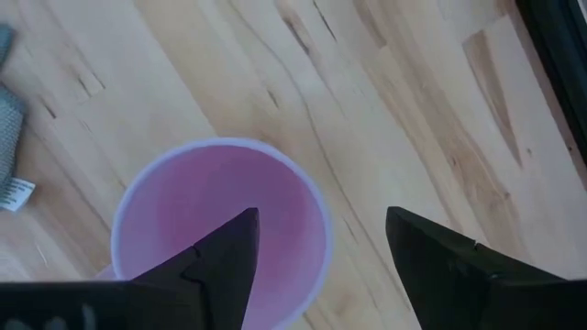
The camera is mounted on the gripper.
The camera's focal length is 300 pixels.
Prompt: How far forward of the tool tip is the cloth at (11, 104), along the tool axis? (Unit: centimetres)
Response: The cloth at (11, 104) is 8.4 centimetres ahead.

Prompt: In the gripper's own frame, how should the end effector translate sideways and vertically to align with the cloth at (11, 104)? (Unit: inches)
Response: Shift 7.1 inches left and 1.1 inches up.

